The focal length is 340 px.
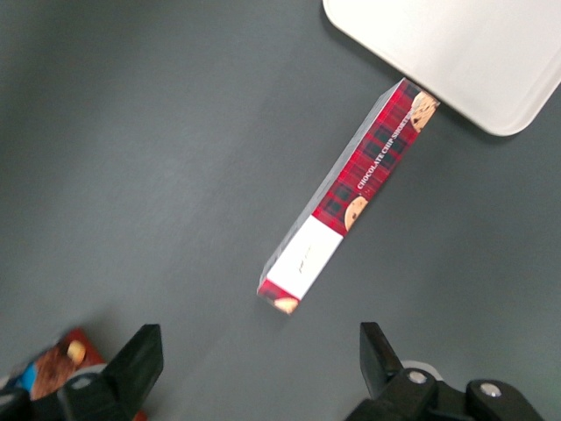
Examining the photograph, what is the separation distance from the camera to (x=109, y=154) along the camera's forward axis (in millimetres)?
392

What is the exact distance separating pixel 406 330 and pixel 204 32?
42.9 centimetres

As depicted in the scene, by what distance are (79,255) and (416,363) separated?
17.39 inches

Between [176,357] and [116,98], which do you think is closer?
[116,98]

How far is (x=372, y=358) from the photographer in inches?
4.89

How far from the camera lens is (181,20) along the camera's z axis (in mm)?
373

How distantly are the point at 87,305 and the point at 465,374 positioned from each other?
49.1cm

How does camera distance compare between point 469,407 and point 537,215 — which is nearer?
point 469,407

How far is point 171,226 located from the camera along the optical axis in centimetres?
40.7

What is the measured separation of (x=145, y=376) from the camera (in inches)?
5.17

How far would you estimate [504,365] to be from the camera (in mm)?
438

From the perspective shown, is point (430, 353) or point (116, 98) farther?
point (430, 353)

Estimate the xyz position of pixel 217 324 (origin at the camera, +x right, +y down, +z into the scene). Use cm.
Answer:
(-8.2, 13.8, 42.7)

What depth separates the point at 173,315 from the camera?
1.389 feet

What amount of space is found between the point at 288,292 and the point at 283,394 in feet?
0.65

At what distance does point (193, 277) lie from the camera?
41.6cm

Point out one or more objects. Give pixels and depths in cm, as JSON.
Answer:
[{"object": "red cookie box", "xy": [351, 189], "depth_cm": 31.1}, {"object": "tray", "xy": [465, 53], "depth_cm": 37.5}]

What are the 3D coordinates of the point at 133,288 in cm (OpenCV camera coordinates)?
(-18.4, 9.1, 41.8)
